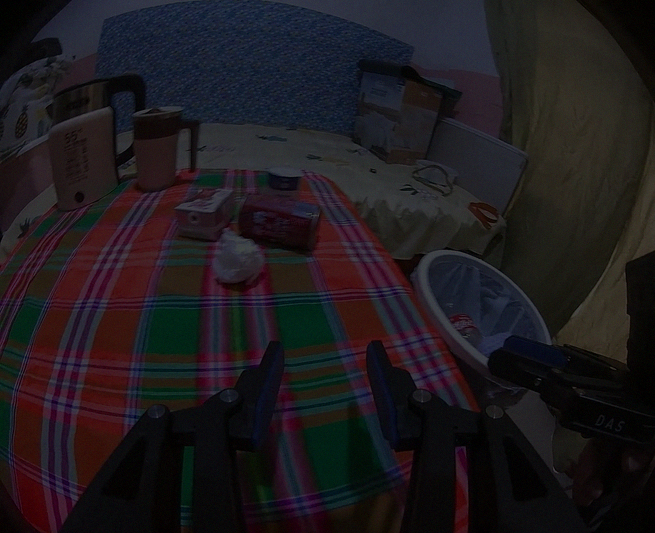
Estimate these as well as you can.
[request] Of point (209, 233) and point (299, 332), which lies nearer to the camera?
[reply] Point (299, 332).
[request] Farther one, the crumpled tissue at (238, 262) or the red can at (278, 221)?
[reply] The red can.
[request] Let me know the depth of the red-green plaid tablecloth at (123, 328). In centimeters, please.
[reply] 15.1 cm.
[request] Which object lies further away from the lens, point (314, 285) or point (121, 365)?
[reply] Point (314, 285).
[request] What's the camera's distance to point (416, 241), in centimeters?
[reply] 78.4 cm.
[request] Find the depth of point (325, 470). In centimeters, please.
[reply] 12.0 cm.
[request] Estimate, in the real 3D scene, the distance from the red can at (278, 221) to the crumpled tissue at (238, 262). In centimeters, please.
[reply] 7.1 cm.
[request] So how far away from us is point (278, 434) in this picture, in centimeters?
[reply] 13.2 cm.
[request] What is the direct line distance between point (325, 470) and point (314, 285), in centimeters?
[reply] 16.1 cm.
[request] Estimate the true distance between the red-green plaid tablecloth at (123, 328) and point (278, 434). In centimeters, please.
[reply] 14.4 cm.
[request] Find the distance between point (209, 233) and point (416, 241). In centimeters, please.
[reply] 68.9 cm.
